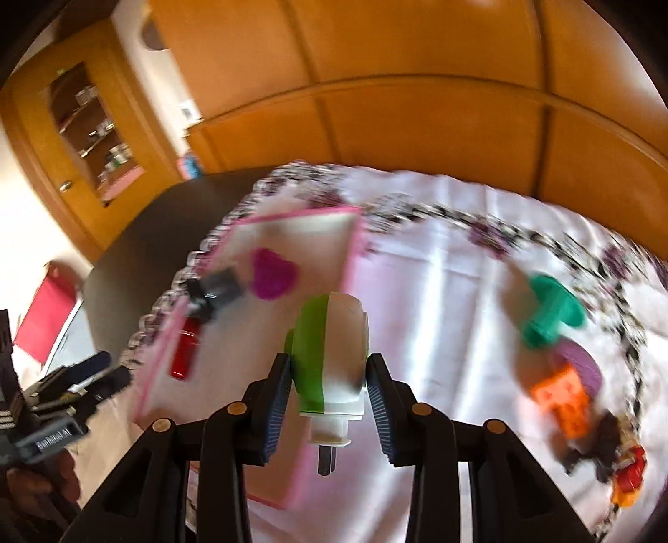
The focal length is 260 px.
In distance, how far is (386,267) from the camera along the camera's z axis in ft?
0.86

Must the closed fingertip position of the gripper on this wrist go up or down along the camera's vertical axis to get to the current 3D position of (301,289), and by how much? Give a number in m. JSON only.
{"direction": "up", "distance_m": 0.040}

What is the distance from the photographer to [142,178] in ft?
4.58

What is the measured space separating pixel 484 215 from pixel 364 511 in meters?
0.34

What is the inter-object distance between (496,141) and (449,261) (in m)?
0.24

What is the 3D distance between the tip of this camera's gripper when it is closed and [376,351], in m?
0.09

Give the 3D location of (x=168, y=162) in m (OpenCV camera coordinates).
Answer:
(-1.221, -0.990, 1.500)

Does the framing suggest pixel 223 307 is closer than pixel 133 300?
Yes

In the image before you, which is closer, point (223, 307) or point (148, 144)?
point (223, 307)

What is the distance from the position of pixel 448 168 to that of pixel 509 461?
44.0cm

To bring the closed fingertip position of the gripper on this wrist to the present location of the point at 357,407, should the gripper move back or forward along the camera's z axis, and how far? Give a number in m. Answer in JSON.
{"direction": "back", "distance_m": 0.021}

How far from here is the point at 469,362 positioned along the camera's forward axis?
0.18 metres

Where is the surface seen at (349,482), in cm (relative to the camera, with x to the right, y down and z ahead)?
(1.5, 13.9, 15.0)

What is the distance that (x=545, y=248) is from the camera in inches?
8.70

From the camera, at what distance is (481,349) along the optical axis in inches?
7.35

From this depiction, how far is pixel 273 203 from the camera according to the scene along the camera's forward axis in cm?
40.6

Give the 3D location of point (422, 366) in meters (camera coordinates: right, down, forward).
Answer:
(0.077, 0.060, 0.194)

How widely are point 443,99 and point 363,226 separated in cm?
25.7

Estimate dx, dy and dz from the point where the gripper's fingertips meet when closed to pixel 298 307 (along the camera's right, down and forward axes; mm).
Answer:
(-31, -21, 127)

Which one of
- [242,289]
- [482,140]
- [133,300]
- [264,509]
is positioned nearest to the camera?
[264,509]

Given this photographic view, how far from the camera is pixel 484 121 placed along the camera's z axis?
0.879ft

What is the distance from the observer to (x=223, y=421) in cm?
6.9

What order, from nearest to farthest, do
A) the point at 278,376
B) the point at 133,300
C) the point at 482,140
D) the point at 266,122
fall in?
the point at 278,376 < the point at 482,140 < the point at 133,300 < the point at 266,122

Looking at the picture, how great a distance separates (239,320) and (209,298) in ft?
0.14

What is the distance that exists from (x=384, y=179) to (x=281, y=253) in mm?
202

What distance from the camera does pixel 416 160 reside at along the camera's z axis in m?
0.39

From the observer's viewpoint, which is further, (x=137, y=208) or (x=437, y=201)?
(x=137, y=208)
